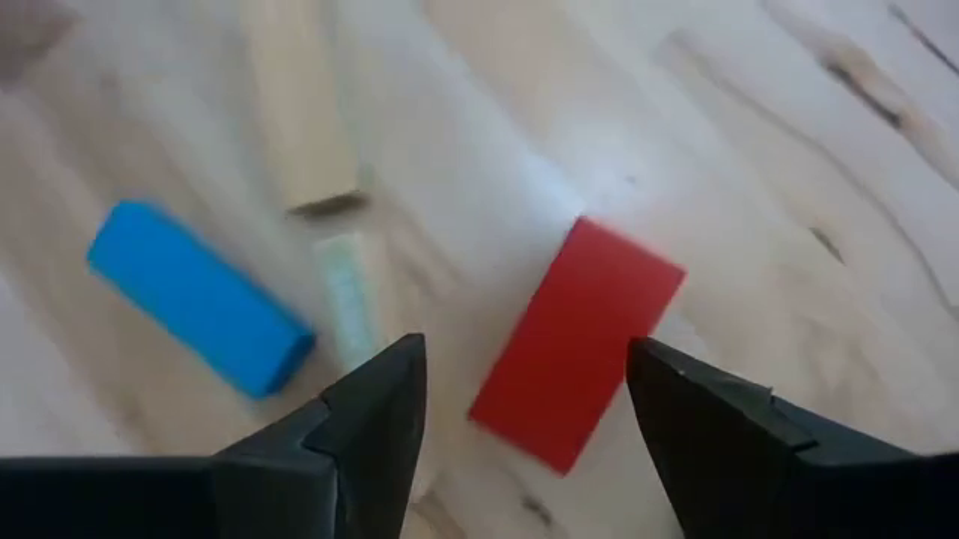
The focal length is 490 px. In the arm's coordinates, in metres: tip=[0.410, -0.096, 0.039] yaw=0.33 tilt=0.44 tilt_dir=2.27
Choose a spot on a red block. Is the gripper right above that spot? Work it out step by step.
Red block: pixel (577, 343)
Going straight down, the gripper lands at: (538, 347)
Error right in the image ≈ 0.010 m
Error up in the image ≈ 0.002 m
Image right, in the arm's axes = (cos(yaw), sin(yaw)) = (cos(0.33), sin(0.33)) = (0.946, 0.324)
Image up, in the arm's axes = (-sin(yaw), cos(yaw)) = (-0.324, 0.946)
Move = error right × image right + error up × image up = 0.010 × (0.946, 0.324) + 0.002 × (-0.324, 0.946) = (0.009, 0.005) m
New position = tip + move = (0.410, -0.096) + (0.009, 0.005) = (0.419, -0.091) m
Distance to move = √(0.009² + 0.005²) = 0.010 m
Lined up (within 0.02 m)? 0.010 < 0.02, so yes
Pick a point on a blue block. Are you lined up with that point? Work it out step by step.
Blue block: pixel (198, 318)
Going straight down, the gripper lands at: (538, 347)
Error right in the image ≈ -0.108 m
Error up in the image ≈ 0.006 m
Image right, in the arm's axes = (cos(yaw), sin(yaw)) = (cos(0.33), sin(0.33)) = (0.946, 0.324)
Image up, in the arm's axes = (-sin(yaw), cos(yaw)) = (-0.324, 0.946)
Move = error right × image right + error up × image up = -0.108 × (0.946, 0.324) + 0.006 × (-0.324, 0.946) = (-0.104, -0.029) m
New position = tip + move = (0.410, -0.096) + (-0.104, -0.029) = (0.306, -0.125) m
Distance to move = √((-0.104)² + (-0.029)²) = 0.108 m
Lined up (within 0.02 m)? 0.108 ≥ 0.02, so no
